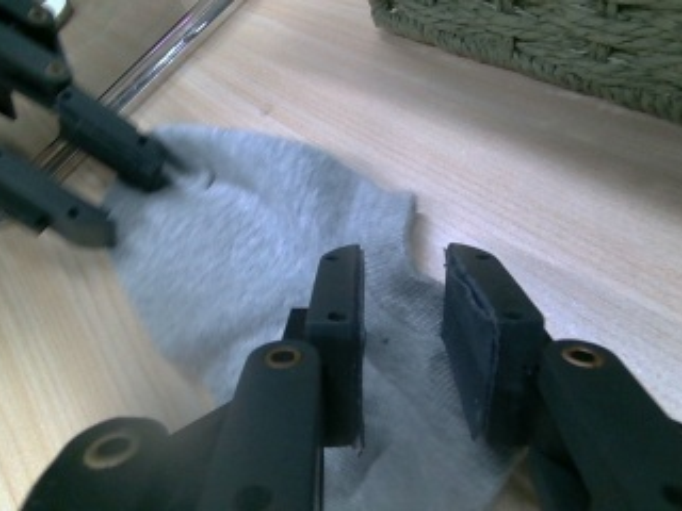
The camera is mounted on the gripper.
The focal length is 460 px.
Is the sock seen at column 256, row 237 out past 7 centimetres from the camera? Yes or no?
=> Yes.
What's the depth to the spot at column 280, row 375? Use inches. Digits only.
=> 2.5
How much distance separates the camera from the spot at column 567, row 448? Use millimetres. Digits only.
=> 60
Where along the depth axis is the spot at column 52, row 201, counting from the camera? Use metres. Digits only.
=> 0.145
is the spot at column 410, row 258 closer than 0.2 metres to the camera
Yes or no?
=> Yes.
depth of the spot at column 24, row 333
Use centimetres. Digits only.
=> 17.2
